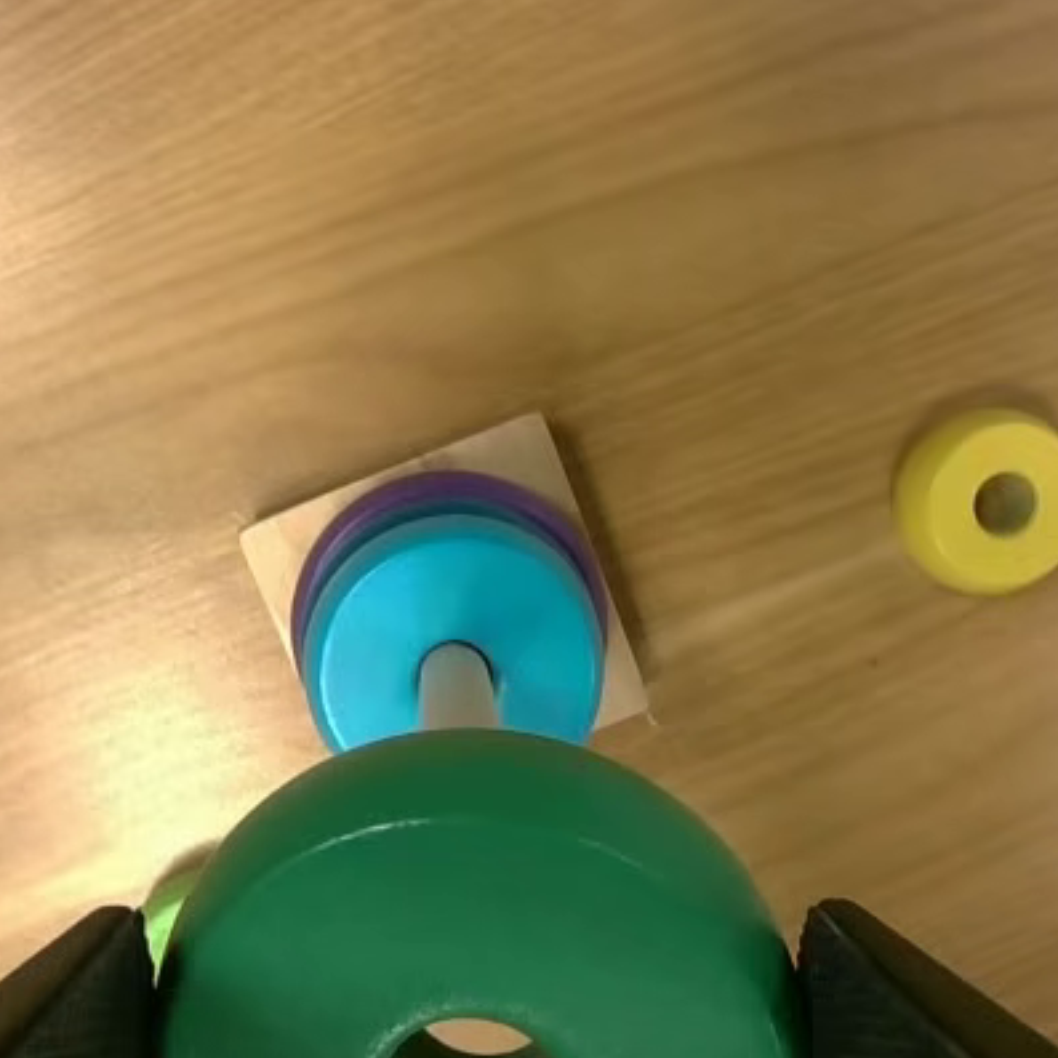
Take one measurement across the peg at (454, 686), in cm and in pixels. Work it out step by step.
Actual span ≈ 1.4 cm
Opposite edges: (419, 686), (491, 686)
Apparent span = 491 − 419 = 72 px
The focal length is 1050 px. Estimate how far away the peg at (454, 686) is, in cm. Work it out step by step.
Depth = focal length × actual span ÷ apparent span = 1050 × 1.4 ÷ 72 = 20.4 cm
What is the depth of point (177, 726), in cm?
29.4
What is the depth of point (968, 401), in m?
0.287
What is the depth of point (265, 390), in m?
0.280
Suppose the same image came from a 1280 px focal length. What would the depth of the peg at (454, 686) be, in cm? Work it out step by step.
Depth = focal length × actual span ÷ apparent span = 1280 × 1.4 ÷ 72 = 24.9 cm
